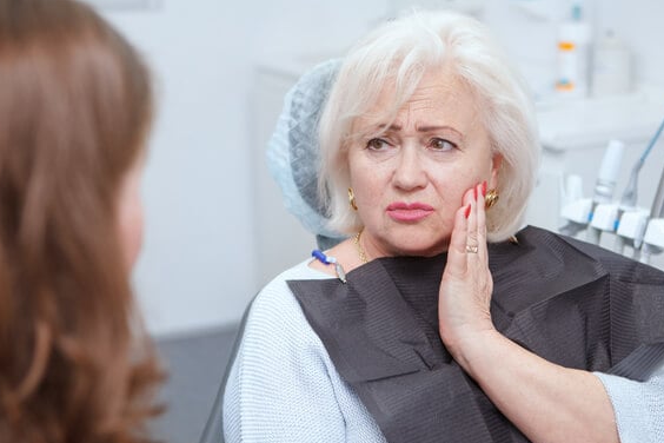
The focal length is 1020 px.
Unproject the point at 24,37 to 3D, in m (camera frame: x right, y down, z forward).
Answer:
(-0.21, -0.13, 0.71)

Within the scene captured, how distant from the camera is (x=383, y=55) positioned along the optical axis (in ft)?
4.84

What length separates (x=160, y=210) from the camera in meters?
3.44

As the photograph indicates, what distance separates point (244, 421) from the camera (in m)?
1.35

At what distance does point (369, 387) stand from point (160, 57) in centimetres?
219

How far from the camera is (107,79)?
0.73 metres

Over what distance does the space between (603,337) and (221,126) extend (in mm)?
2163

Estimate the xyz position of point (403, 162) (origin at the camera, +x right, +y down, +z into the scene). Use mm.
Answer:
(103, -86, 1479)

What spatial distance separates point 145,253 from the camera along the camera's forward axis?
3418 millimetres

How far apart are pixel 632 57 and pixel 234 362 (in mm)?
1591

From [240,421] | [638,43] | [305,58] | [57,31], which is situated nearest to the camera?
[57,31]

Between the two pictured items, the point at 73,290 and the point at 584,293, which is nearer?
the point at 73,290

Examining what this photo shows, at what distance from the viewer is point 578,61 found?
8.74ft

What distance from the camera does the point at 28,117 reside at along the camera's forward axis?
695mm

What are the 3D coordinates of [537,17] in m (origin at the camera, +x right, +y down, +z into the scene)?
(0.59, -0.58, 2.93)

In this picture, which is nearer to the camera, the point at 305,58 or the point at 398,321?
the point at 398,321

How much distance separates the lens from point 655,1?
8.28 feet

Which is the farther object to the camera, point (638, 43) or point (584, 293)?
point (638, 43)

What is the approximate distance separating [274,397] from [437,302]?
300 mm

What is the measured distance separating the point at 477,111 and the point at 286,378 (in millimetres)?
484

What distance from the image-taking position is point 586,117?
2372 mm

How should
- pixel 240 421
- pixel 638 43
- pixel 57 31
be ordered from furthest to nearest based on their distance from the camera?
1. pixel 638 43
2. pixel 240 421
3. pixel 57 31

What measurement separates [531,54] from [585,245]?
4.86ft
